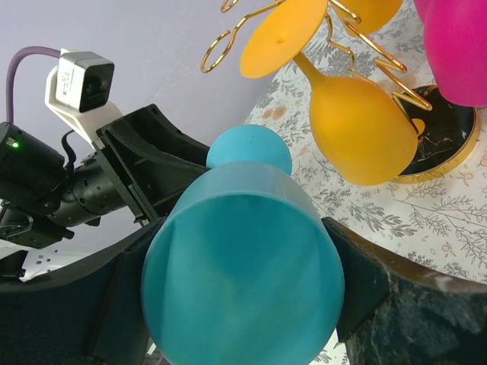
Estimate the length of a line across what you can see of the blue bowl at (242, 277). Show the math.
Physical size ≈ 6.7 cm
Edges: (144, 263), (340, 263)
Size in pixels = 340 - 144 = 196 px
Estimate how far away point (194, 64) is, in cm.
73.6
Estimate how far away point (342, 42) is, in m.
0.653
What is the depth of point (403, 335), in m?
0.069
